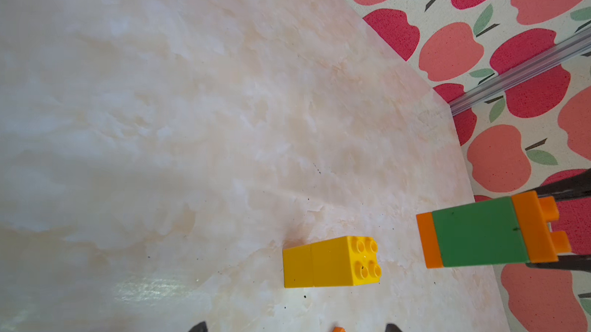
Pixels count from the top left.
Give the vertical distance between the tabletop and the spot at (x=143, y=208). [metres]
0.000
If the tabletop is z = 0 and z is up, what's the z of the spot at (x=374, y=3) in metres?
0.019
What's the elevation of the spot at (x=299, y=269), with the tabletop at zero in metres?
0.020
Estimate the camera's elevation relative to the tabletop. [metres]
0.188
